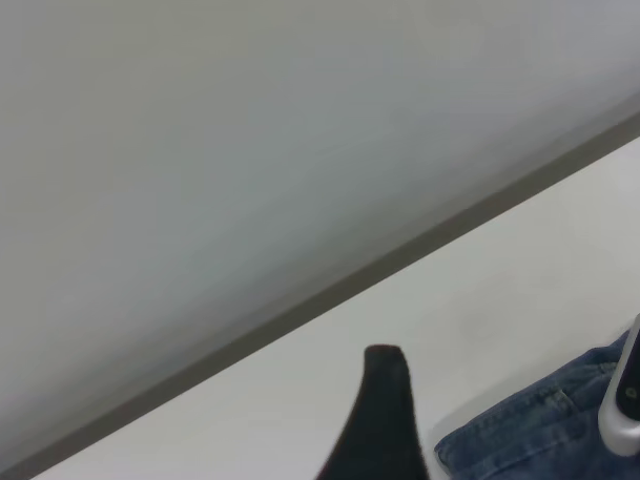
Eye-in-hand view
Estimate the distance between the camera and the spot at pixel (101,24).
=> 14.0 in.
Estimate the distance between the camera and the spot at pixel (523,161).
=> 27.8 in.
Estimate the distance between the camera and the spot at pixel (274,447).
=> 21.8 in.
